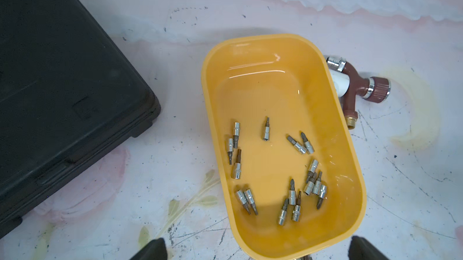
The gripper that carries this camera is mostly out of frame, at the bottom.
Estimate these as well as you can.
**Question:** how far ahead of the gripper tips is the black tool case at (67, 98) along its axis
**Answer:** 127 mm.

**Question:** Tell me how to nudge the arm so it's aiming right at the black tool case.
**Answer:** Left by 187 mm; up by 33 mm.

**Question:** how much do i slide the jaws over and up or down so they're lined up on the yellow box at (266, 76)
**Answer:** Right by 13 mm; up by 30 mm.

